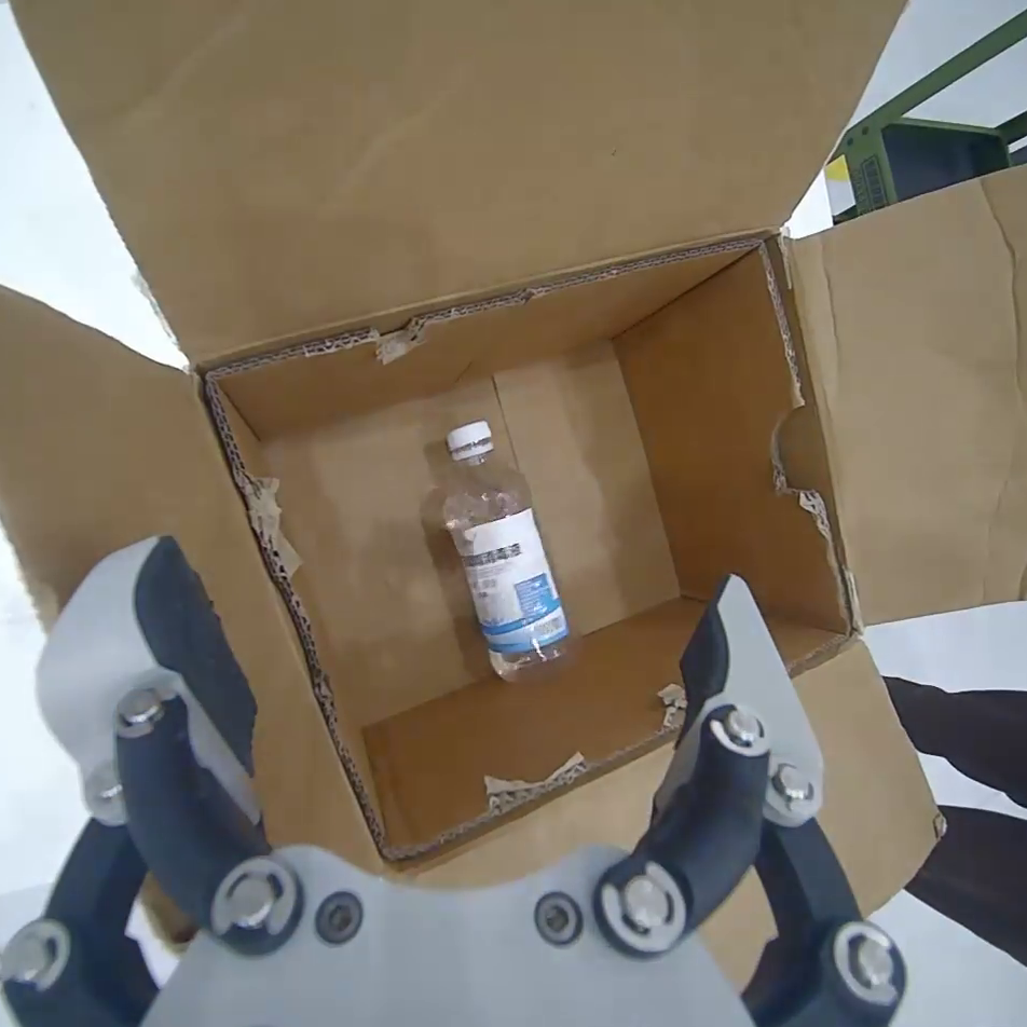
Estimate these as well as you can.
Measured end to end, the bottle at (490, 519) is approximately 177 mm.
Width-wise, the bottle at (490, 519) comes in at 55 mm.
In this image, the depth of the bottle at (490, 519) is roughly 348 mm.
